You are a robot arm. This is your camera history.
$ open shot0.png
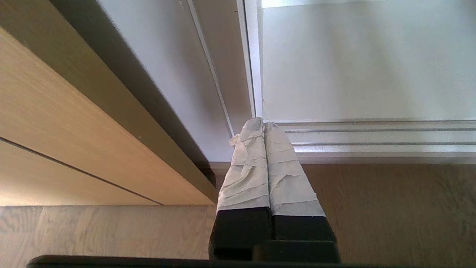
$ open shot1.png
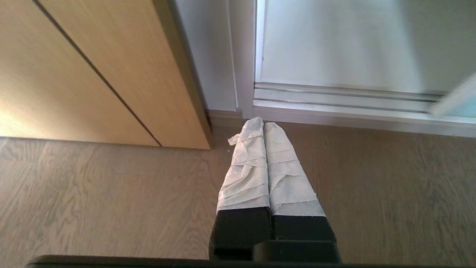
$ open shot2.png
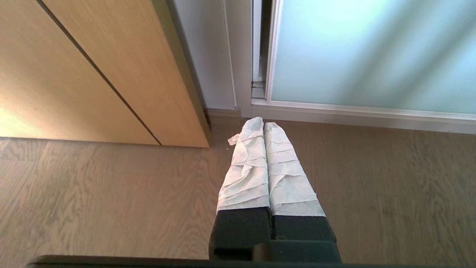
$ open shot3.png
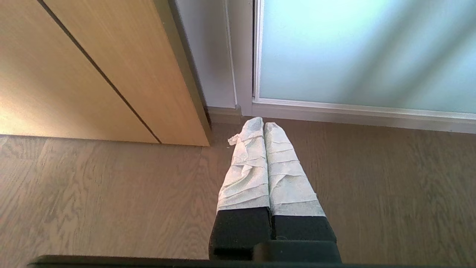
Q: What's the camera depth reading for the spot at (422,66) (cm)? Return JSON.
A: {"answer_cm": 53.8}
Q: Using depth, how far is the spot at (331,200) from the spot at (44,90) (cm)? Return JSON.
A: {"answer_cm": 72.1}
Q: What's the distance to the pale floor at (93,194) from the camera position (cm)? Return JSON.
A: {"answer_cm": 67.0}
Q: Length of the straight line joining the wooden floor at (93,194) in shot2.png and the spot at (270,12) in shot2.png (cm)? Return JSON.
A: {"answer_cm": 64.6}
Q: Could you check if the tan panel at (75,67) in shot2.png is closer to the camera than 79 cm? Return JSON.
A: {"answer": true}
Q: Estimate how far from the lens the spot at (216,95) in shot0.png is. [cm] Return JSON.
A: {"answer_cm": 38.6}
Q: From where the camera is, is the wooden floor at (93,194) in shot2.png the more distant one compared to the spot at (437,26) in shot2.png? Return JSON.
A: {"answer": true}
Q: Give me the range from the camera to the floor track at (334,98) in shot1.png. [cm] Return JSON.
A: {"answer_cm": 71.8}
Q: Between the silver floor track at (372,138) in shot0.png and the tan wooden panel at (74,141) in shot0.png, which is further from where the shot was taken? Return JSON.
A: {"answer": "silver floor track"}
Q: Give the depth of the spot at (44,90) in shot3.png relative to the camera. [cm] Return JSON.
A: {"answer_cm": 49.3}
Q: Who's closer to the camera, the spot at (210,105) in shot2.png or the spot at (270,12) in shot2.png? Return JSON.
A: {"answer": "spot at (270,12) in shot2.png"}
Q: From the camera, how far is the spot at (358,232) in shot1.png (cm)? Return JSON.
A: {"answer_cm": 62.9}
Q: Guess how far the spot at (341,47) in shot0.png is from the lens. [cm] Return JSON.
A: {"answer_cm": 76.4}
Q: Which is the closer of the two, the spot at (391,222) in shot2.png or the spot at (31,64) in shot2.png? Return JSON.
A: {"answer": "spot at (31,64) in shot2.png"}
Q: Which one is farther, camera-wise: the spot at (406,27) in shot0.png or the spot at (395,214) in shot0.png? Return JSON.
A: {"answer": "spot at (406,27) in shot0.png"}
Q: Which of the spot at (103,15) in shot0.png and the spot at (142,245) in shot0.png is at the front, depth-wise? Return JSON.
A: {"answer": "spot at (103,15) in shot0.png"}
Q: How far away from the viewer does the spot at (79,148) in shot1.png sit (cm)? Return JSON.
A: {"answer_cm": 72.5}
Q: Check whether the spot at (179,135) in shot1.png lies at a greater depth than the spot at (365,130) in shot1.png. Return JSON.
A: {"answer": false}
